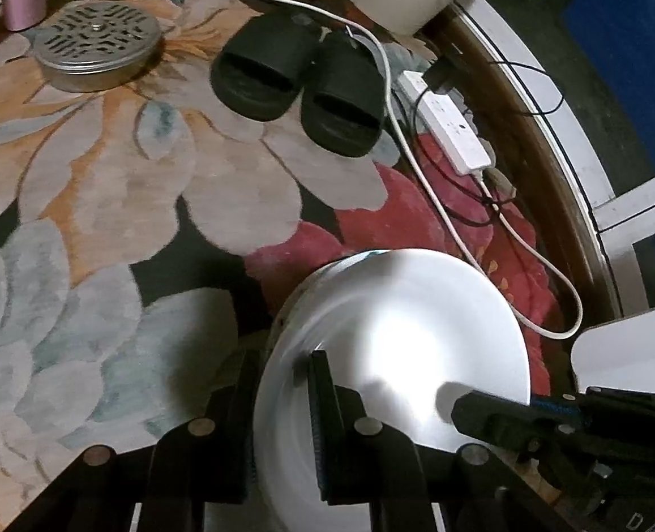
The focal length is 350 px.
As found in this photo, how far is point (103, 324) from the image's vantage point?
209 mm

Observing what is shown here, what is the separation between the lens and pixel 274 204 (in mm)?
309

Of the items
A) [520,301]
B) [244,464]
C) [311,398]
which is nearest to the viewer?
[244,464]

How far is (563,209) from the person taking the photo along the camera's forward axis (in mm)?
504

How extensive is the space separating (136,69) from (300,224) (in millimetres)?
233

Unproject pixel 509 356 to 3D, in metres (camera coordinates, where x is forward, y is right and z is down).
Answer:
(0.123, 0.074, 0.035)

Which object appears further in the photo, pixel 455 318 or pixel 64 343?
pixel 64 343

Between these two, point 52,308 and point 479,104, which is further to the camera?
point 479,104

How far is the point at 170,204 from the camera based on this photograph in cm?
26.2

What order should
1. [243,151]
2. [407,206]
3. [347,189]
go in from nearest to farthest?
[243,151] → [347,189] → [407,206]

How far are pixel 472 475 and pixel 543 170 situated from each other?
24.39 inches

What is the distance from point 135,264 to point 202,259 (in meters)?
0.054

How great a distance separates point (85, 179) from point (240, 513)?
0.293 m

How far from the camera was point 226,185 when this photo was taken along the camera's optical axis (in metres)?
0.291

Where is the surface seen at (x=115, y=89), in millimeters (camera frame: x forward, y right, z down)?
(266, -204, -178)

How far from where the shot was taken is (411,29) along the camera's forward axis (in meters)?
0.567

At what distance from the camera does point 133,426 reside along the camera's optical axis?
0.643 feet

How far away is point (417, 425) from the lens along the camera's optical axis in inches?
5.73

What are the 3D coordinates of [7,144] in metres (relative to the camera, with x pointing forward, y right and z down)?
(0.198, -0.281, -0.113)

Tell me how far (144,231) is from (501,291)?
1.424 feet

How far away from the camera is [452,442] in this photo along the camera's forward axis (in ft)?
0.486

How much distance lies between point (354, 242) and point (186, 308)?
170 mm

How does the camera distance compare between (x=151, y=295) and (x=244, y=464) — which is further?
(x=151, y=295)
